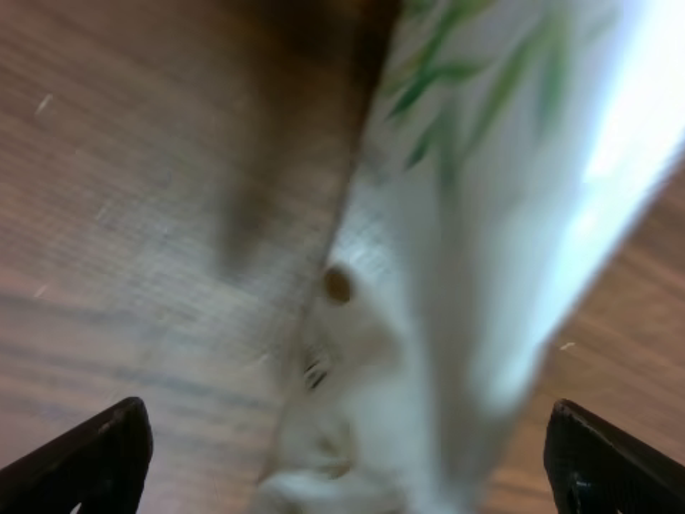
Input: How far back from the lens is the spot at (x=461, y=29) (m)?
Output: 0.092 m
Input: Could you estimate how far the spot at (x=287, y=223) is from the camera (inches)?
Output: 4.4 in
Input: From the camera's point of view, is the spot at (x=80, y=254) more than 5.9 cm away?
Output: Yes
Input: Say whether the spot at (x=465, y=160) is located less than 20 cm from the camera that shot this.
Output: Yes
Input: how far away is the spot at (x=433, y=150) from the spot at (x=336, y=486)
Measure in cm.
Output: 11.1 cm
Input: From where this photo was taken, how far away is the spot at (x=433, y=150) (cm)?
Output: 10.2 cm
